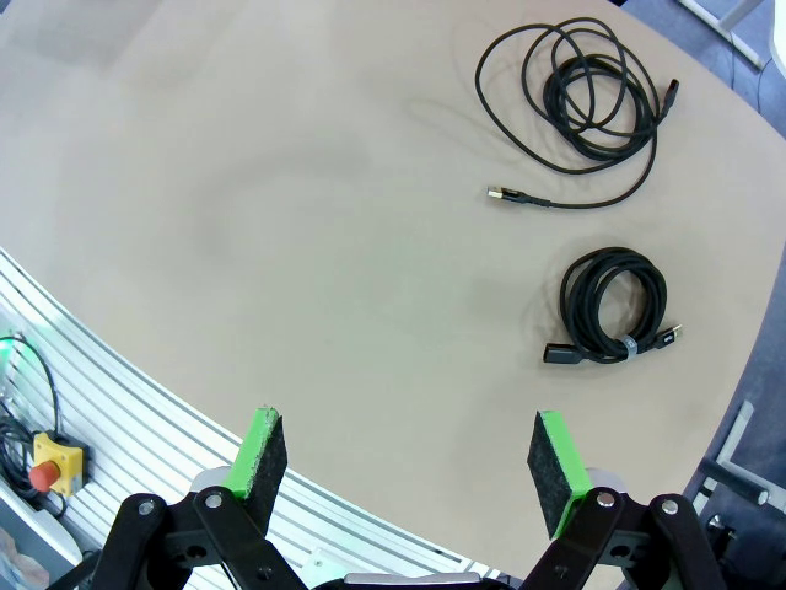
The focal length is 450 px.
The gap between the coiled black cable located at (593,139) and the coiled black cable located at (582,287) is 4.1 centimeters.
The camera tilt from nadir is 3 degrees.
